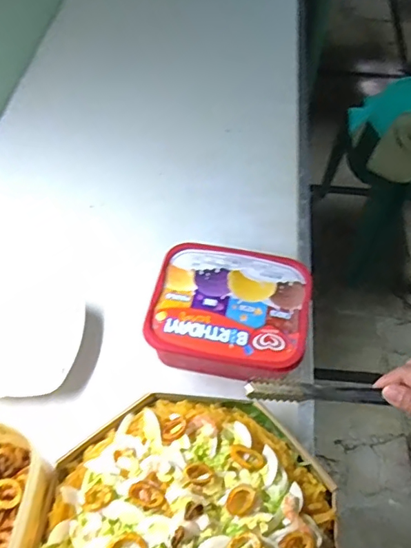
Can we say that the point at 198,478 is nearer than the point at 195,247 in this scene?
Yes

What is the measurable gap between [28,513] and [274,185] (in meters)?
0.607

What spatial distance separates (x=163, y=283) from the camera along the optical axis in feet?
2.144

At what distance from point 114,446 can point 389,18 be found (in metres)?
2.634

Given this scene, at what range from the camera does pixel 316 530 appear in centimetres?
50.3

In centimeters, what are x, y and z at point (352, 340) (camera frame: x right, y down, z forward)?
(42.2, 19.1, 144.7)

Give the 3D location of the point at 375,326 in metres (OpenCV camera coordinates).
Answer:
(0.502, 0.155, 1.482)

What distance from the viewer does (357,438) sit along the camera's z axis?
1.308 metres

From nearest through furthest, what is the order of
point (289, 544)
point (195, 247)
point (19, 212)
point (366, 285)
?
point (289, 544) < point (195, 247) < point (19, 212) < point (366, 285)

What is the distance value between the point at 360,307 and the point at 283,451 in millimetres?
1025

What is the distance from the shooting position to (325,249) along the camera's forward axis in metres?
1.551

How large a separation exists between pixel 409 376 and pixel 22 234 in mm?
609

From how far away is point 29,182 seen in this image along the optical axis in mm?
838

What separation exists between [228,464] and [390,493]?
892 millimetres

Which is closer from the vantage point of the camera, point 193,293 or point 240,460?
point 240,460

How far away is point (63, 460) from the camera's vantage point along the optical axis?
0.561m

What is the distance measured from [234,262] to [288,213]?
0.200 m

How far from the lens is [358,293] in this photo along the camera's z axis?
1.532 metres

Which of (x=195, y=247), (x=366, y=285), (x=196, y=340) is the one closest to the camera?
(x=196, y=340)

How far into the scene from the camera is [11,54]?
1.134 metres

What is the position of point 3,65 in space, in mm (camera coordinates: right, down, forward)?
(-437, -450, 1110)

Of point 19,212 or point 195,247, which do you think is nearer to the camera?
point 195,247

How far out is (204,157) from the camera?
889 mm
